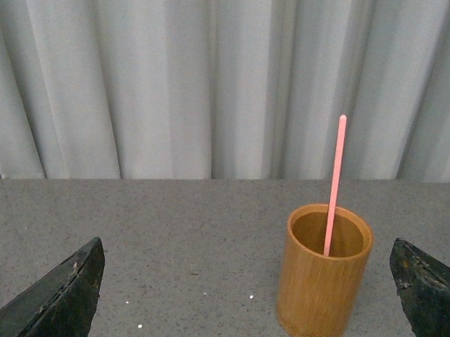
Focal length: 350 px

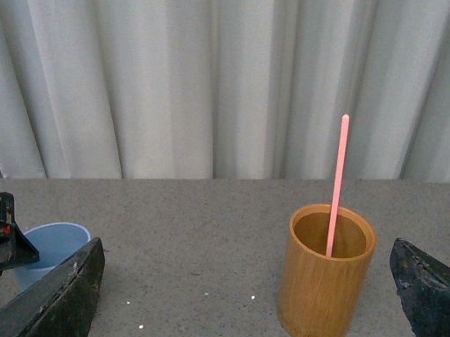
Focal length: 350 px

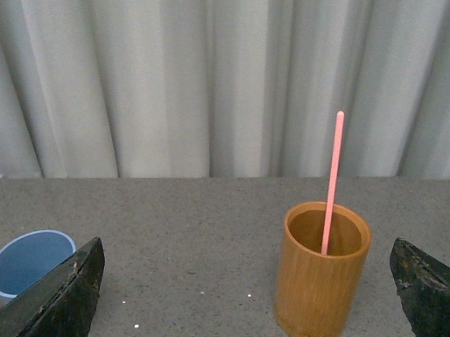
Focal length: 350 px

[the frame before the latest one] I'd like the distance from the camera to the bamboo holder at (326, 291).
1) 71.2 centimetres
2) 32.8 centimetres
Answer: 2)
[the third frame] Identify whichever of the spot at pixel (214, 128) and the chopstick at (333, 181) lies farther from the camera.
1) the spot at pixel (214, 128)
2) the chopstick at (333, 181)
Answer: 1)
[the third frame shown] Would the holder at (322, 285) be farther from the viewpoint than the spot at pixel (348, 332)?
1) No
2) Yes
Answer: 1)
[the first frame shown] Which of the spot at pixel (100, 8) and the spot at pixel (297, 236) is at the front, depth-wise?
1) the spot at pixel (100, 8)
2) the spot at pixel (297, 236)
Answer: 2)
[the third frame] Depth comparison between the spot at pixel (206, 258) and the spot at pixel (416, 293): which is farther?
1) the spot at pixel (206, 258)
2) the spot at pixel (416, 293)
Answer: 1)
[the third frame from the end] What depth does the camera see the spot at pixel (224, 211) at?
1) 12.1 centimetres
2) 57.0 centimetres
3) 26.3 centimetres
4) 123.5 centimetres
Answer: 2)
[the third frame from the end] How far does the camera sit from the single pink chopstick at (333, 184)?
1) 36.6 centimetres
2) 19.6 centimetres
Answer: 1)
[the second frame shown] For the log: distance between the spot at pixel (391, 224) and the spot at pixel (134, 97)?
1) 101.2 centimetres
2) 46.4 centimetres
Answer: 2)
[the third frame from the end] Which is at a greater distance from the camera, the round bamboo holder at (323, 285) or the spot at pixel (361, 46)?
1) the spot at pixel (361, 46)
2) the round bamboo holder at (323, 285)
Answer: 1)
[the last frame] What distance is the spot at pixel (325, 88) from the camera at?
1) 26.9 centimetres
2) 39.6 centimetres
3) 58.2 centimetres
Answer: 3)
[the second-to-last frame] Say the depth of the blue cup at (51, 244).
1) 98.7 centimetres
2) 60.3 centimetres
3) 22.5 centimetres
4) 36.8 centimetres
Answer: 4)
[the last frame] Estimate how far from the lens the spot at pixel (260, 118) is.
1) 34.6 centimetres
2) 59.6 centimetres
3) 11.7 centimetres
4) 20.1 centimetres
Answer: 2)
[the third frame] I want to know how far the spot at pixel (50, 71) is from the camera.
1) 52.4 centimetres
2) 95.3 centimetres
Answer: 1)
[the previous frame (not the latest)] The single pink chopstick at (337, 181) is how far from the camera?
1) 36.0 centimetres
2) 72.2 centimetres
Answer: 1)
